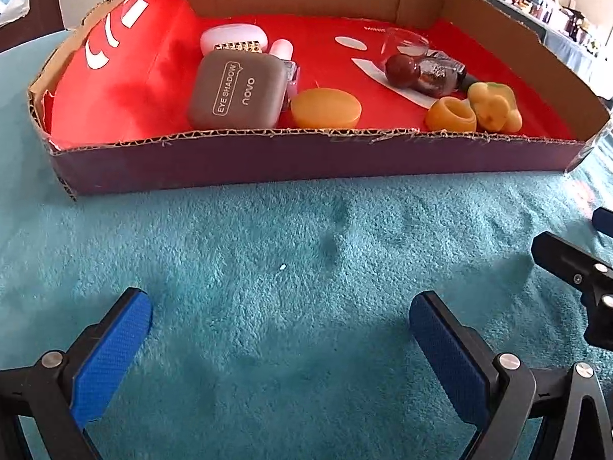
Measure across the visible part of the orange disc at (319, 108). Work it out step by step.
True span ~ 3.8 cm
Endpoints: (290, 108), (362, 108)
Span in the image = 362 - 290 = 72 px
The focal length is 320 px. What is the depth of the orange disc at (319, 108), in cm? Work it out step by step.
Distance from the camera = focal length * true span / span in the image = 320 * 3.8 / 72 = 16.9 cm
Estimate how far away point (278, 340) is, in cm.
10.3
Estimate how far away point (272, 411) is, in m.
0.086
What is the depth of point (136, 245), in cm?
12.2
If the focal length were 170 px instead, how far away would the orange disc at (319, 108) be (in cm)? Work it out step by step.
Distance from the camera = focal length * true span / span in the image = 170 * 3.8 / 72 = 9.0 cm
